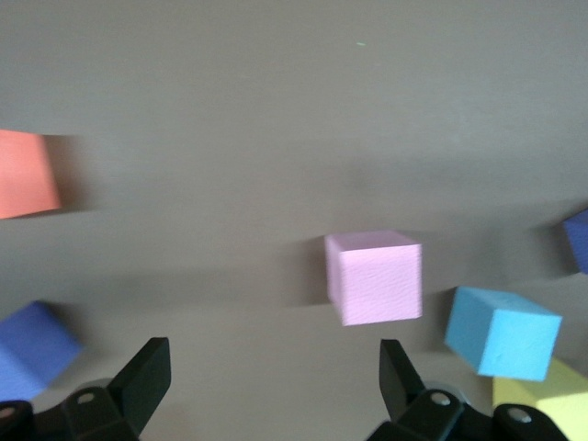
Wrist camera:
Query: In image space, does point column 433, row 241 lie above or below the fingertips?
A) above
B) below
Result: A
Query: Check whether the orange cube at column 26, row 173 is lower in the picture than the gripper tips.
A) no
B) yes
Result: A
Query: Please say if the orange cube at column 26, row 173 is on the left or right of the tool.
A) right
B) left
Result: B
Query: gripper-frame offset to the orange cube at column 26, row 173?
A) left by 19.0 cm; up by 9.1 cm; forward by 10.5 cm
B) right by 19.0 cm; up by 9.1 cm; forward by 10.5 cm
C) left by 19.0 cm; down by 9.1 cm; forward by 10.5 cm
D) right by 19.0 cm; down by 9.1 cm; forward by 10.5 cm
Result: A
